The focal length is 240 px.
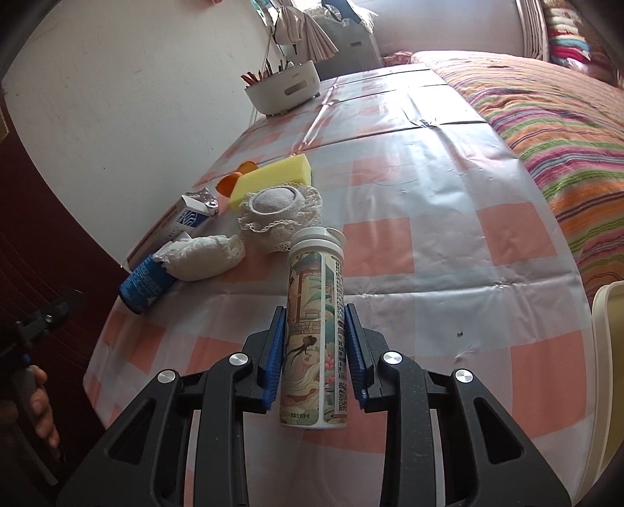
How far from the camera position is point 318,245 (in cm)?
12.8

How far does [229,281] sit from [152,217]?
1.735ft

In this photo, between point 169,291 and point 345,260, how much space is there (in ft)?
0.674

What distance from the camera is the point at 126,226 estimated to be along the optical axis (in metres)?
0.485

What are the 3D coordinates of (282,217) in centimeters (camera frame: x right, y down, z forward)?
(-2.4, -3.0, 18.4)

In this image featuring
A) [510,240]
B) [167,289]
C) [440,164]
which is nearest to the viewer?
[510,240]

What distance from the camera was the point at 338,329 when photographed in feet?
0.339

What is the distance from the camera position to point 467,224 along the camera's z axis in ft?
0.499

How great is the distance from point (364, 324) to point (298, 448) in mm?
85

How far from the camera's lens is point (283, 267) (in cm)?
19.7

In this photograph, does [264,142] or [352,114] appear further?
[264,142]

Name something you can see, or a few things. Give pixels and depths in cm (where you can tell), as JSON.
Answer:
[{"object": "illustrated tube bottle", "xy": [316, 324], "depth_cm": 10.1}, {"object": "cream bin", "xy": [608, 371]}, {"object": "striped bed", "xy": [566, 117]}]

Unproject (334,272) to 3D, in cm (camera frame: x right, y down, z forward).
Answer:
(1.1, 0.9, 12.2)

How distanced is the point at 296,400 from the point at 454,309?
0.101 meters

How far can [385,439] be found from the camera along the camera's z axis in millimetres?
91

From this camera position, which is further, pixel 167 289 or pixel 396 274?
pixel 167 289

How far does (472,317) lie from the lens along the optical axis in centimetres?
11.3

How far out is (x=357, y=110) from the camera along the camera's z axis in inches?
15.56
